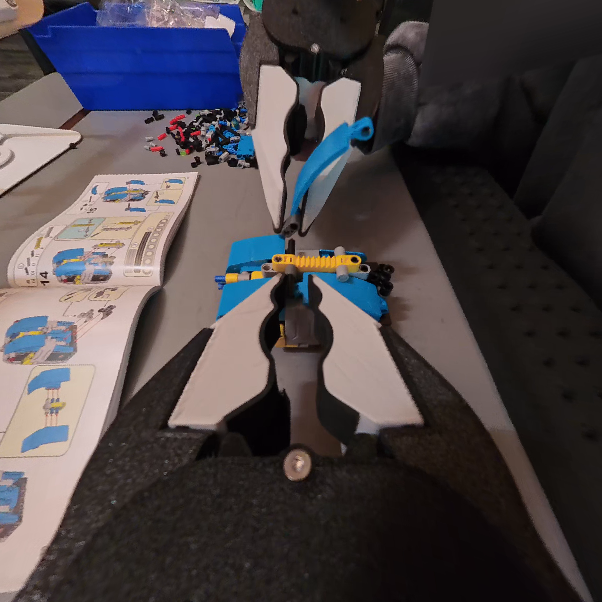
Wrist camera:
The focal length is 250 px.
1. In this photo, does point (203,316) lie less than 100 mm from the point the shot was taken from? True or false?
False
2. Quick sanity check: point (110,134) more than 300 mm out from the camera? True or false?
True
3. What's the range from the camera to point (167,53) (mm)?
Approximately 379 mm
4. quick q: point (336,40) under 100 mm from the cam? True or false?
False
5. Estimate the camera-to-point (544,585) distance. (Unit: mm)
Approximately 40 mm
